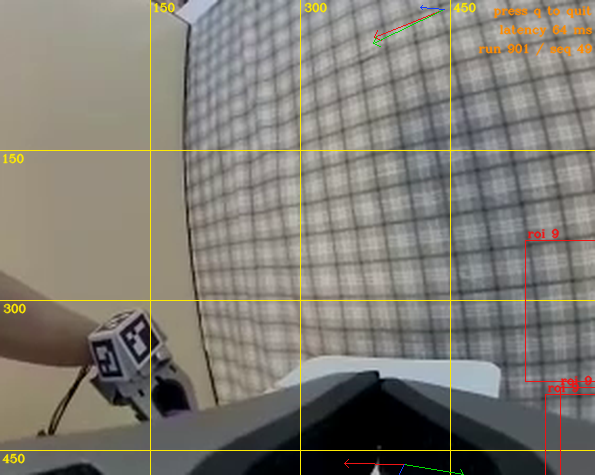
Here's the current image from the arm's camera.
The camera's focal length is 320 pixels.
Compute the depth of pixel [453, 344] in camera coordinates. 59.9 cm
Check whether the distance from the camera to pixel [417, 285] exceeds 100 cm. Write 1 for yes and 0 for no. 0
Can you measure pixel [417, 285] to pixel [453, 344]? 15.0 cm
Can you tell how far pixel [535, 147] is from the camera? 47.7 cm
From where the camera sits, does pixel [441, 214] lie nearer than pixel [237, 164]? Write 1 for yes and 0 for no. 1
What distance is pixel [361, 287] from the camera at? 74.2 cm
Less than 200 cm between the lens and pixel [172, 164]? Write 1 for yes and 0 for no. 1
